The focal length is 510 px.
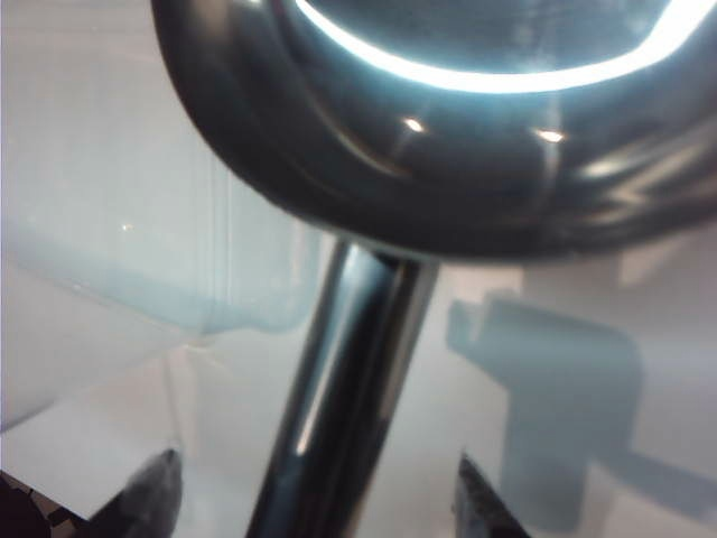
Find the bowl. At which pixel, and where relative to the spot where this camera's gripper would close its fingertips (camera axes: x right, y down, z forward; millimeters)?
[448, 135], offset (29, -68, 24)

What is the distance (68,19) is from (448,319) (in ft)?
0.607

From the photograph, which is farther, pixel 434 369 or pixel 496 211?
pixel 434 369

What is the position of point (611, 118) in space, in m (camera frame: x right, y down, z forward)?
(0.048, -0.029, 0.101)

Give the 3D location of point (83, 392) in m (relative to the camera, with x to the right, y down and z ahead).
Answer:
(-0.146, 0.065, 0.266)

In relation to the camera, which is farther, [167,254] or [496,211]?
[167,254]

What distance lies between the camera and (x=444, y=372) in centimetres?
13.9

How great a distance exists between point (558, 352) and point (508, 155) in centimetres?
4.8

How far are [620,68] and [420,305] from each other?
7.1 cm

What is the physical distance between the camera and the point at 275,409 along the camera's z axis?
183mm

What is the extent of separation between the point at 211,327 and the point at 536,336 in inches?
4.80

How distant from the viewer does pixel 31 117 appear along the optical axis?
0.228 meters

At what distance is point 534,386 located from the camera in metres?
0.126

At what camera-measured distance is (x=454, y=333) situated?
0.135m

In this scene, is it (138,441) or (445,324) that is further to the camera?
(138,441)

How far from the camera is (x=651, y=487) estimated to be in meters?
0.115

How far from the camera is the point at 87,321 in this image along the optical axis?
0.804ft

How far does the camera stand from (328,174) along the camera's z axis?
0.142m
